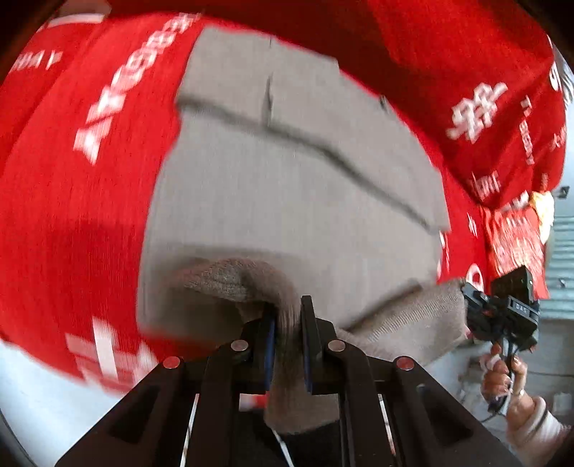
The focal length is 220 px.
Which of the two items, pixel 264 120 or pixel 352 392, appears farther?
pixel 264 120

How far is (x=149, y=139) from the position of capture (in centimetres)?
14.8

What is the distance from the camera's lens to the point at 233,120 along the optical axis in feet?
0.599

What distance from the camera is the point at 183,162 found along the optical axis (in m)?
0.161

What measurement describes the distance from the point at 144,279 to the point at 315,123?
8.16 inches

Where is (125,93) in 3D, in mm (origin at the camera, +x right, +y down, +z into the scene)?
(-158, -148, 134)

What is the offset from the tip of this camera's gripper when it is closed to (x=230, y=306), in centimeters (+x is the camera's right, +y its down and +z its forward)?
(-4.3, 1.4, 3.3)

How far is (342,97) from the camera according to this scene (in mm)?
222

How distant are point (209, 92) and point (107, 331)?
0.766 ft

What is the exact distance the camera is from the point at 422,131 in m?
0.376

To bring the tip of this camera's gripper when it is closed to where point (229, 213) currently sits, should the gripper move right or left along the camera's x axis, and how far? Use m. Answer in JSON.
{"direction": "left", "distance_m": 0.046}

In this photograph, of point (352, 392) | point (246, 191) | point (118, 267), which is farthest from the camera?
point (246, 191)

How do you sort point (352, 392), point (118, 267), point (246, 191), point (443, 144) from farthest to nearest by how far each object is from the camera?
point (443, 144)
point (246, 191)
point (118, 267)
point (352, 392)

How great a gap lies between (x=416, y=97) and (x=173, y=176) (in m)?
0.417

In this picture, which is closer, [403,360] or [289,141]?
[403,360]

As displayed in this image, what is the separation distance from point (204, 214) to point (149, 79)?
16.8cm

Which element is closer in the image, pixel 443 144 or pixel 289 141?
pixel 289 141

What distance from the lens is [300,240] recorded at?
0.193 metres

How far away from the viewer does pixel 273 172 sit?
19.2cm

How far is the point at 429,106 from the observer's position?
0.976 ft

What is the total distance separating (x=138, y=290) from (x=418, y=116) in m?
0.523

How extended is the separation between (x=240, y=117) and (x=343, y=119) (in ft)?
0.372

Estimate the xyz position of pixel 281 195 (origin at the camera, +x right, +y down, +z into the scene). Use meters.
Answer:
(-0.005, -0.043, 0.193)

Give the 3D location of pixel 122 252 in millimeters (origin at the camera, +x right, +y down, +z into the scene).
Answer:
(-124, 6, 134)

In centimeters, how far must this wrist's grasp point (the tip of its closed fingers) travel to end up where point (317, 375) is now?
6.5

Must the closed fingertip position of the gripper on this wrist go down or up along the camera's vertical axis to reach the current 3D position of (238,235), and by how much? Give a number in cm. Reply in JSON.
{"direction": "up", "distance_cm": 4.2}

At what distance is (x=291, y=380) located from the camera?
0.320 feet
